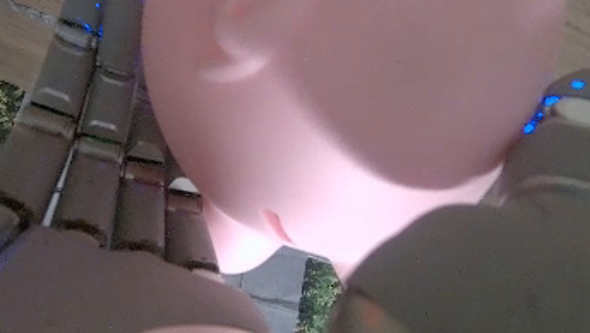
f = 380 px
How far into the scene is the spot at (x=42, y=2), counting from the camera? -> The depth is 175 mm.
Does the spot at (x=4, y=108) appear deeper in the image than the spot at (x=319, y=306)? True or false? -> false
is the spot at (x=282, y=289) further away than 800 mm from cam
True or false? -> false
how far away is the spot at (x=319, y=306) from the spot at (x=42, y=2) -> 588 mm or so.
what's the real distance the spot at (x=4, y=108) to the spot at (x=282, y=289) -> approx 491 mm
